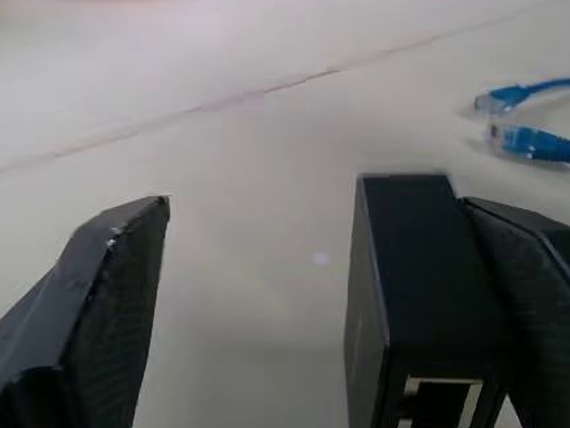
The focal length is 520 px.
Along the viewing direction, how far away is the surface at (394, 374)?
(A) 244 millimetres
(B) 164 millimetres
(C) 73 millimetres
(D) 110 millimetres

(C)

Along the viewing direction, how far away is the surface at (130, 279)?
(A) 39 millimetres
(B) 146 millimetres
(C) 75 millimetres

(C)

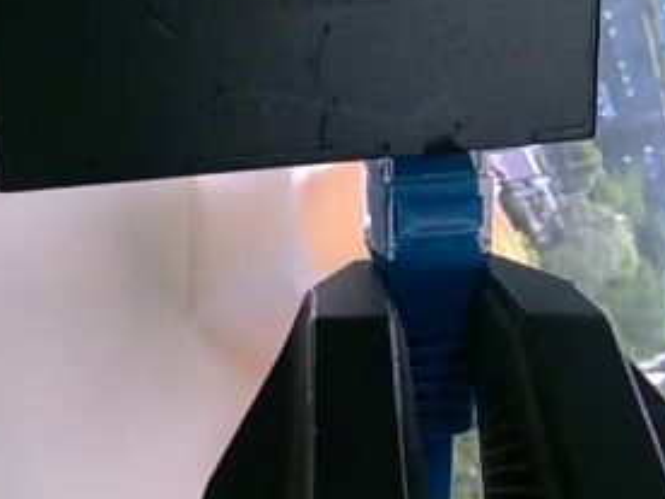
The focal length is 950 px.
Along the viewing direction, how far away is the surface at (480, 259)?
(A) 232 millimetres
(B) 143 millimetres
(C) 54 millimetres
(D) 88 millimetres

(D)

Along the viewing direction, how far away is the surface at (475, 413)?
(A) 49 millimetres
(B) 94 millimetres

(B)

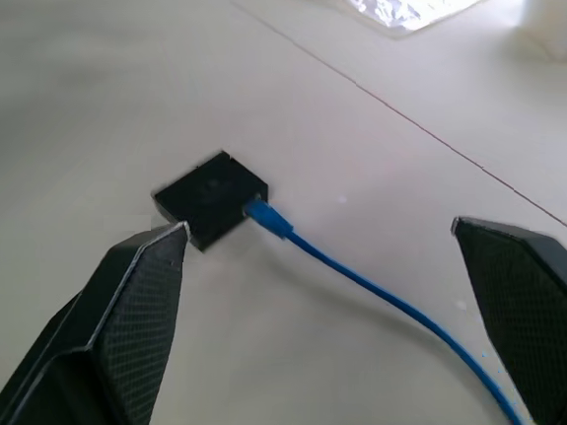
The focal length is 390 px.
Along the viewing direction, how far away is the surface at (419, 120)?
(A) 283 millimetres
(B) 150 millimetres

(A)

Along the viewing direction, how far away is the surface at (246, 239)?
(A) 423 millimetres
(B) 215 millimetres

(B)

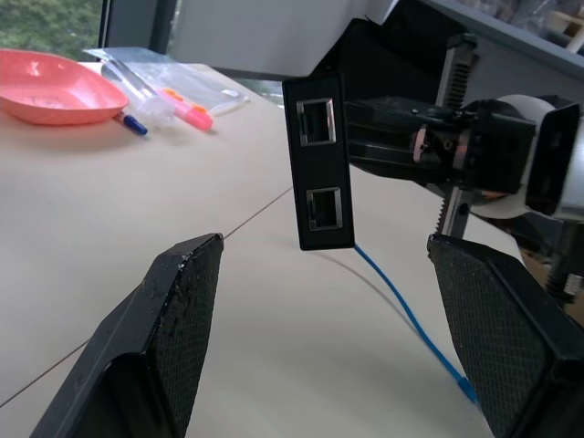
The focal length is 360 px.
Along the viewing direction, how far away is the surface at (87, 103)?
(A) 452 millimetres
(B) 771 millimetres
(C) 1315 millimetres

(A)

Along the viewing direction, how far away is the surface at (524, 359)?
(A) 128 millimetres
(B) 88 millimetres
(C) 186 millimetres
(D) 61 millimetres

(D)

